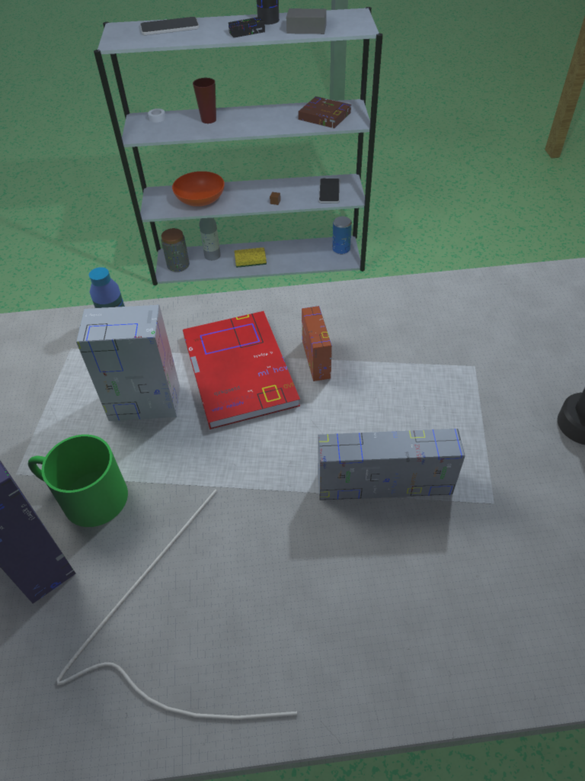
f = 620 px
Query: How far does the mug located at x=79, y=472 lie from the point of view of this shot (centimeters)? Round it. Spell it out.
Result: Eighty-two centimetres
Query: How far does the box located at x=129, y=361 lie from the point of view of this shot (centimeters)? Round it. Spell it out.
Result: Eighty-one centimetres
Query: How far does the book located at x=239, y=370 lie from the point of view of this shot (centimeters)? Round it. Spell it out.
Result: Ninety-three centimetres
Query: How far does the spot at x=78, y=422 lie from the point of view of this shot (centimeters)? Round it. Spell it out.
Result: Ninety centimetres
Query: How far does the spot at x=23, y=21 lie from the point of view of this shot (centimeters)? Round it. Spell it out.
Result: Three hundred eighty-eight centimetres
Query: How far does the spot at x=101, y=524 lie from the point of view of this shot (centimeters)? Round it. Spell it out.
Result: Seventy-nine centimetres
